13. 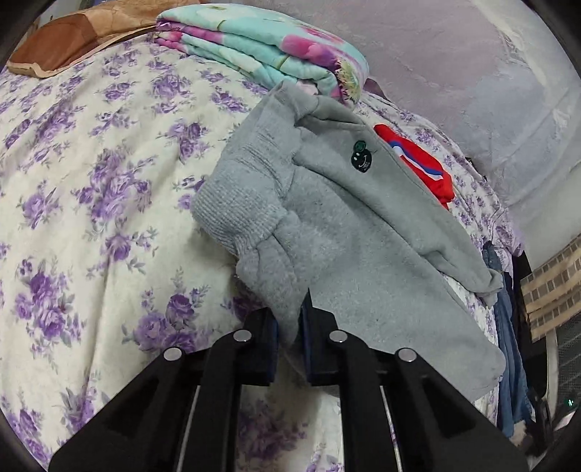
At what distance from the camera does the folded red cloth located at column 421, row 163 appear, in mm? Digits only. 441
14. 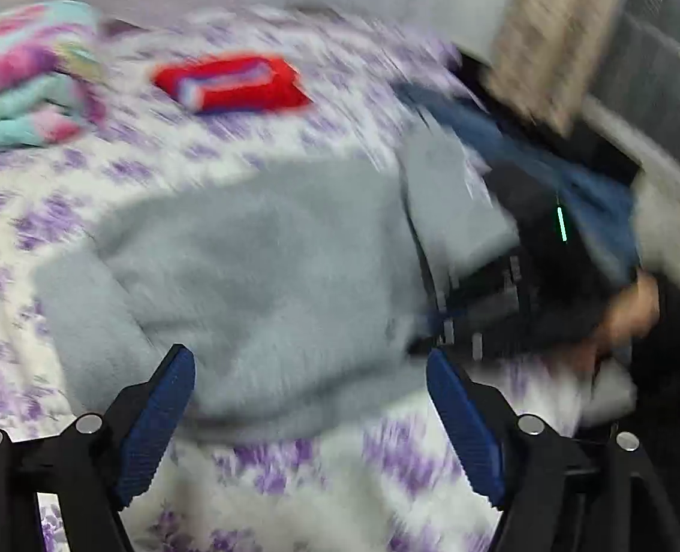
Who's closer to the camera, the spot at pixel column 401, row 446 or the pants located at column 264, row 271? spot at pixel column 401, row 446
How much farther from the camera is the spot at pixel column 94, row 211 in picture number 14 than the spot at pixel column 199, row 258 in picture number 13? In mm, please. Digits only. 122
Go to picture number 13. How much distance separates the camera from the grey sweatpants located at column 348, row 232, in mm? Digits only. 196
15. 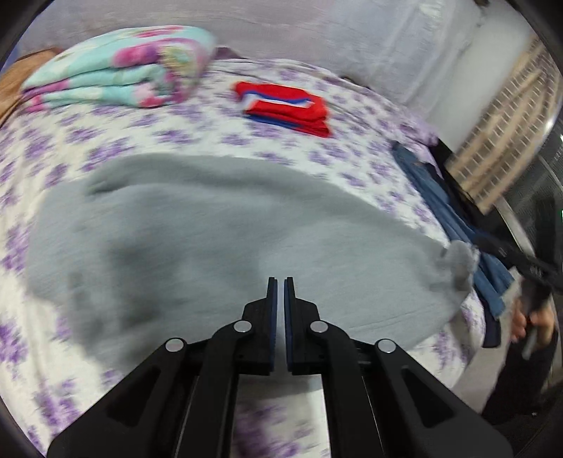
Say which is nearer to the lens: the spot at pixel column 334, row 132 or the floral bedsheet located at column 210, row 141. floral bedsheet located at column 210, row 141
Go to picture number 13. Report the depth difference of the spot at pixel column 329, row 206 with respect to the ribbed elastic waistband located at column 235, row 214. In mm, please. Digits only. 72
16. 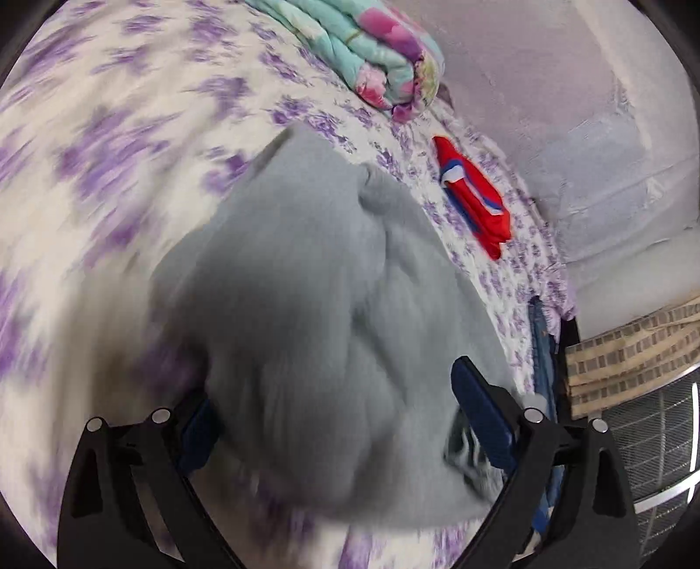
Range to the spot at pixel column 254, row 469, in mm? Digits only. 88
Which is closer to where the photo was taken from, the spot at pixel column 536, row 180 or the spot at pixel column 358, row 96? spot at pixel column 358, row 96
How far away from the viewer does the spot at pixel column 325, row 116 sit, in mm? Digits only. 210
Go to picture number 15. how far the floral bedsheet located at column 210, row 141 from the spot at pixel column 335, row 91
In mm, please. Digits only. 551
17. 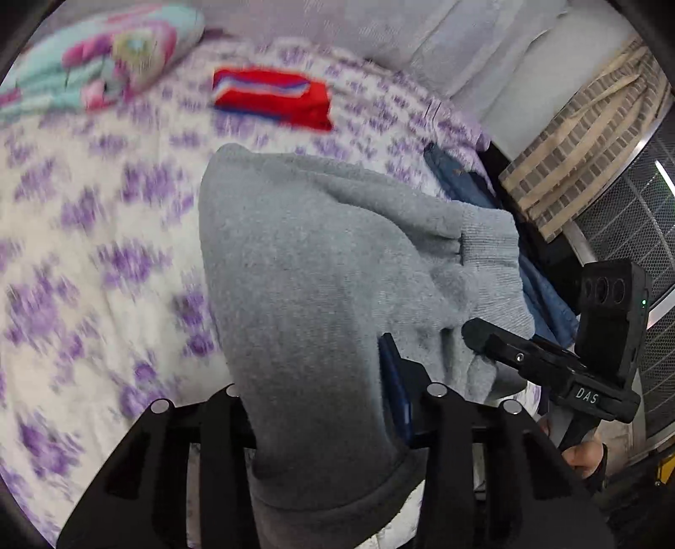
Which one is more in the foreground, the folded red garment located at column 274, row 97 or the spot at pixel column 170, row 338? spot at pixel column 170, row 338
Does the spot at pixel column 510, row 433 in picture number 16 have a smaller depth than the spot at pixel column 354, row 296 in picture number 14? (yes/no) yes
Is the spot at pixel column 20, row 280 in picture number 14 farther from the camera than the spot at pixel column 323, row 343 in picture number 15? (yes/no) yes
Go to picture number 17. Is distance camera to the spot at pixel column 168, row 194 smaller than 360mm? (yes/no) yes
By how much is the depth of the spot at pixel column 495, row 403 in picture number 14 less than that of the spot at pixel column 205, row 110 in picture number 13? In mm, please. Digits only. 119
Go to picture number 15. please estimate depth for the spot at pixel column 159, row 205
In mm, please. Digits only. 136
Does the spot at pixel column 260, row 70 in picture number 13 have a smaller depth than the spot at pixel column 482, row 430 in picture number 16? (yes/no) no
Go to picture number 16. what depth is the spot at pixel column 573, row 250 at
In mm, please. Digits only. 740
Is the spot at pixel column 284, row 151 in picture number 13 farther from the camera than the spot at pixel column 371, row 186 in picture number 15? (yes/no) no
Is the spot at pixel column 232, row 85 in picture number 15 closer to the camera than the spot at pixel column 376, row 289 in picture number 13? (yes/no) no
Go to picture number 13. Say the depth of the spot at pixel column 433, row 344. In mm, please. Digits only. 212
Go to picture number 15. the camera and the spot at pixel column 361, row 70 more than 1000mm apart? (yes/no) no
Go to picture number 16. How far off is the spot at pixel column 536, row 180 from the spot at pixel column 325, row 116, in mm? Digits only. 736
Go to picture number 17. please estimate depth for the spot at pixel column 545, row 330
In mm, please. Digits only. 407
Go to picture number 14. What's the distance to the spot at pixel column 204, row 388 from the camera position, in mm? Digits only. 181
